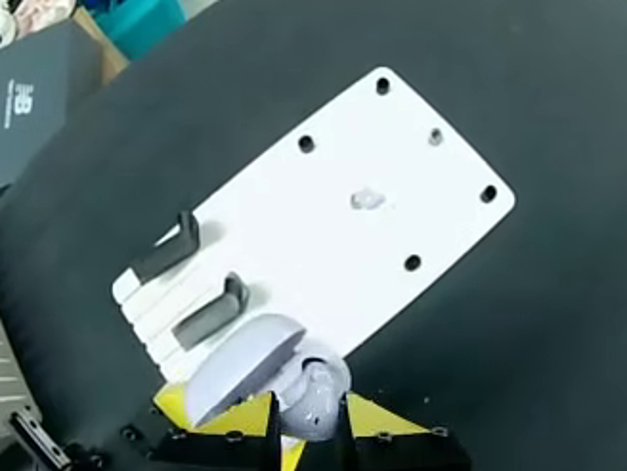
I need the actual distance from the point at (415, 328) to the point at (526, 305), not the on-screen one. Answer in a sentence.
The real-world distance between the point at (415, 328) and the point at (526, 305) is approximately 9.0 cm.

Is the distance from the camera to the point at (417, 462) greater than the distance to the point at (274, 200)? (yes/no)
no

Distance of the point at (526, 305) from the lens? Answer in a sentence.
The distance between the lens and the point at (526, 305) is 27.6 cm.

